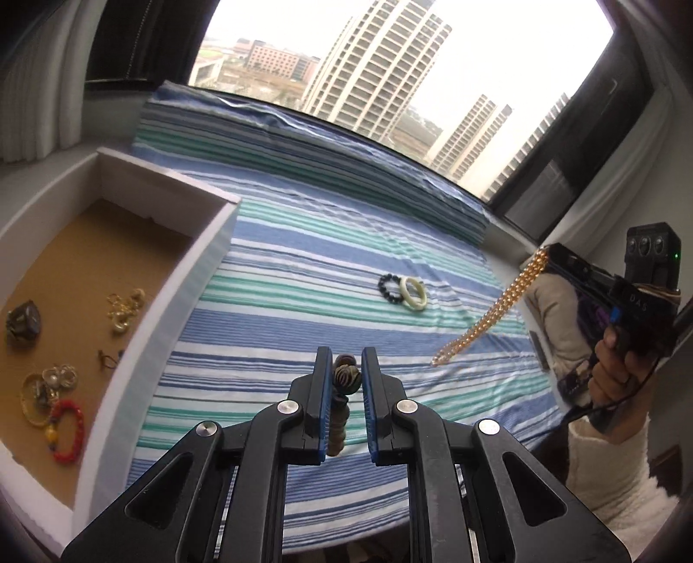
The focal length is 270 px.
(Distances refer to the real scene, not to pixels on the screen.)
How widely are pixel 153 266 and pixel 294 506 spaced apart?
36.7 centimetres

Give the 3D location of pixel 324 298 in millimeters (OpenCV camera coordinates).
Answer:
(-32, 20, 442)

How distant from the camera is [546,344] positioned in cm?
80.0

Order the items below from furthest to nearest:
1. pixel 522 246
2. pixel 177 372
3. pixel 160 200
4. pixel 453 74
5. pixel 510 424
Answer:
pixel 522 246 > pixel 453 74 > pixel 510 424 > pixel 160 200 > pixel 177 372

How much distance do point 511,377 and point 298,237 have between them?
0.605 meters

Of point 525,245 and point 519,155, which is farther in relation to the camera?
point 525,245

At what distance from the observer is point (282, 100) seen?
2.073ft

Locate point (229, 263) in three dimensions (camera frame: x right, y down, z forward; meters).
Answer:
(-0.182, -0.037, 0.396)

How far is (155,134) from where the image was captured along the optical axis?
44.9 cm

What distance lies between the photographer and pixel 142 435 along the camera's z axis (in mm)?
192

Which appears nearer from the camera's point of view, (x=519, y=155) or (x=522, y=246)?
(x=519, y=155)

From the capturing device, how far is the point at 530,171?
2.934 ft

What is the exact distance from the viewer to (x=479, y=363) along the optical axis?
527mm

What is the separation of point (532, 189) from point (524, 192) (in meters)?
0.057

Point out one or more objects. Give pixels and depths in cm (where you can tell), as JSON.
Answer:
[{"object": "black bead bracelet", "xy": [387, 286]}, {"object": "open white box", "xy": [173, 299], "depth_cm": 22.1}, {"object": "pale bangle", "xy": [413, 294]}, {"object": "striped sheet", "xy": [303, 277], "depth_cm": 44.9}, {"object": "wooden bead bracelet", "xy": [345, 379]}, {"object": "golden bead necklace", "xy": [489, 320]}]

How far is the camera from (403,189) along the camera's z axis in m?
0.750

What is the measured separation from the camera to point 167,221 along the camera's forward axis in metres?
0.357

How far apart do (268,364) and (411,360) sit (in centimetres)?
24.5
